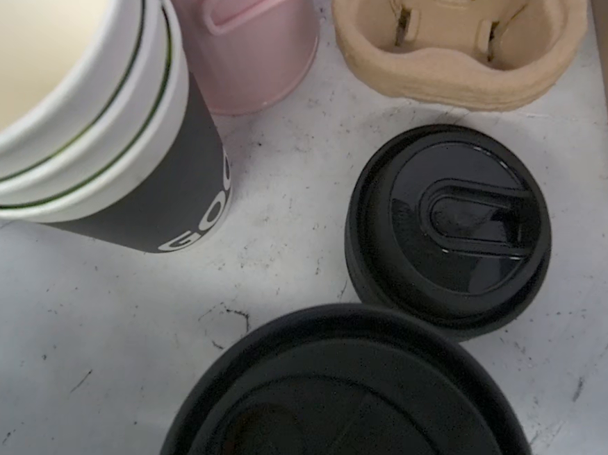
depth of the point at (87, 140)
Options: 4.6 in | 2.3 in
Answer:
4.6 in
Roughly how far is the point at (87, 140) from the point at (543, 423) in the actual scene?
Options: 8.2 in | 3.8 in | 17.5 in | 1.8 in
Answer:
8.2 in
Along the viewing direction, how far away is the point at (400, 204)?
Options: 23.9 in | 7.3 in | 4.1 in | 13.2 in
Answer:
7.3 in
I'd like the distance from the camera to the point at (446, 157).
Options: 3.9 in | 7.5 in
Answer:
7.5 in
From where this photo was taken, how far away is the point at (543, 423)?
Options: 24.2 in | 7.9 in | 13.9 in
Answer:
7.9 in
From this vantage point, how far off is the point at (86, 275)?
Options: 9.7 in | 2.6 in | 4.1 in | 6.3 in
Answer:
9.7 in
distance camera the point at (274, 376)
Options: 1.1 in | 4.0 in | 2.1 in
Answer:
4.0 in
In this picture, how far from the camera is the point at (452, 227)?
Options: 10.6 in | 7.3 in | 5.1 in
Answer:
7.3 in
